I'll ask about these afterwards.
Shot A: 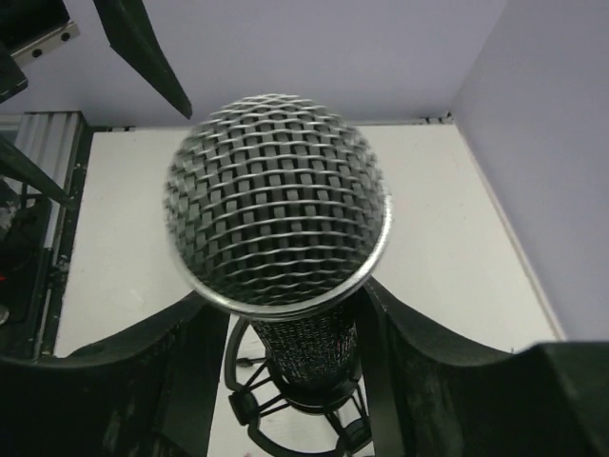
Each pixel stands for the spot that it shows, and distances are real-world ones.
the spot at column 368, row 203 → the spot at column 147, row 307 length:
49 centimeters
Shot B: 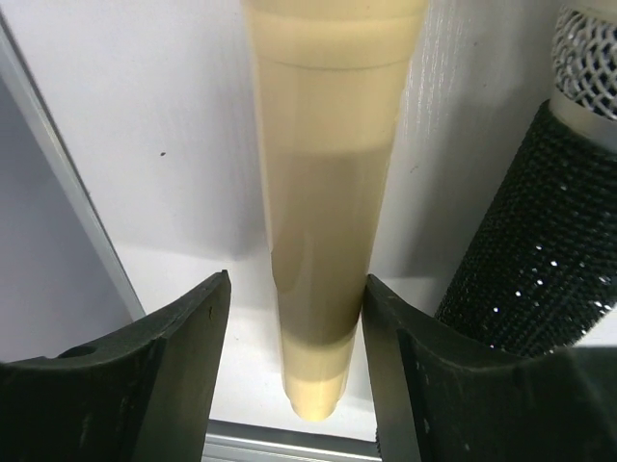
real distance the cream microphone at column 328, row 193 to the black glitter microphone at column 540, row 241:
5 centimeters
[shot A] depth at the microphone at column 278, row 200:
9 centimeters
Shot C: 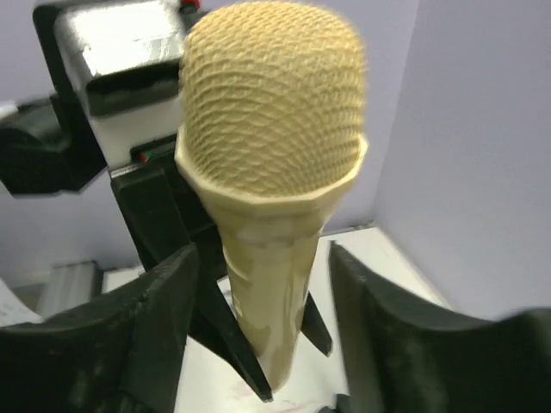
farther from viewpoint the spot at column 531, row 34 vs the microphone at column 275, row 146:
The spot at column 531, row 34
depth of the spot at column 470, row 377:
5 centimeters
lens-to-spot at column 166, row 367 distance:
11 centimeters
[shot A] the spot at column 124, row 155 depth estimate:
64 centimeters
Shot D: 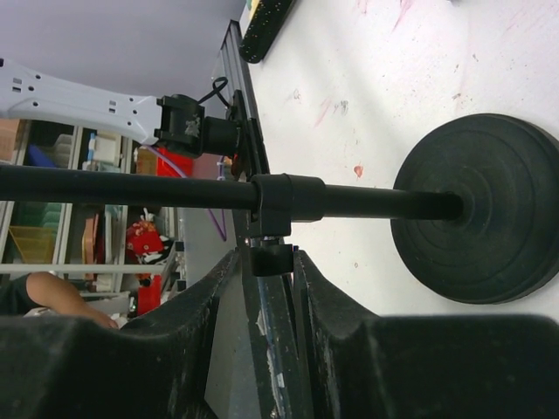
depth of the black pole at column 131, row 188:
12 centimeters
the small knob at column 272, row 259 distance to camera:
14 centimeters
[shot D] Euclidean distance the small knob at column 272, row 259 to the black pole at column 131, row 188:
6 centimeters
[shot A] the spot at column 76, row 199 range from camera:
59 centimeters
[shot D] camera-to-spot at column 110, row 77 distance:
77 centimeters
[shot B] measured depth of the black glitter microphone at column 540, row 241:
9 centimeters
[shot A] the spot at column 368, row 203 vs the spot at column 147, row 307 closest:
The spot at column 368, row 203
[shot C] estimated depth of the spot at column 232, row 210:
9 centimeters
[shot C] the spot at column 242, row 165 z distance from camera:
9 centimeters
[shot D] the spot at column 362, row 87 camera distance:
32 centimeters
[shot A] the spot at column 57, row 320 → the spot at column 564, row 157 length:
75 centimeters
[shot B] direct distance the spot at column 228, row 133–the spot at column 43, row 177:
11 centimeters
